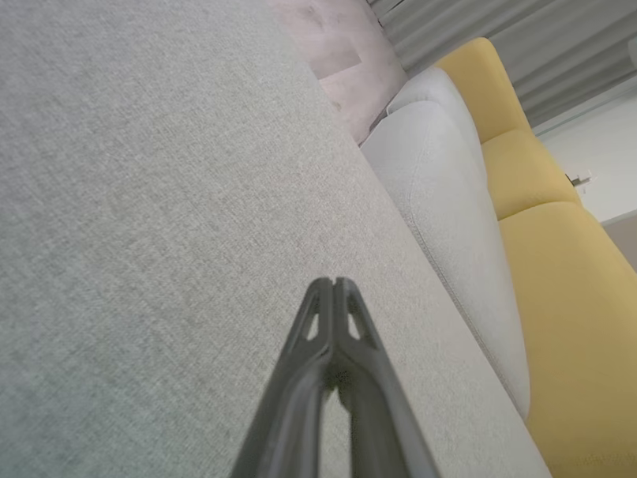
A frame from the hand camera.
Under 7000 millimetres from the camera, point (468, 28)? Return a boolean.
True

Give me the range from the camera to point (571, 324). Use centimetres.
Approximately 94.1 centimetres.

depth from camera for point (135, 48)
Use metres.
Approximately 0.186 metres.

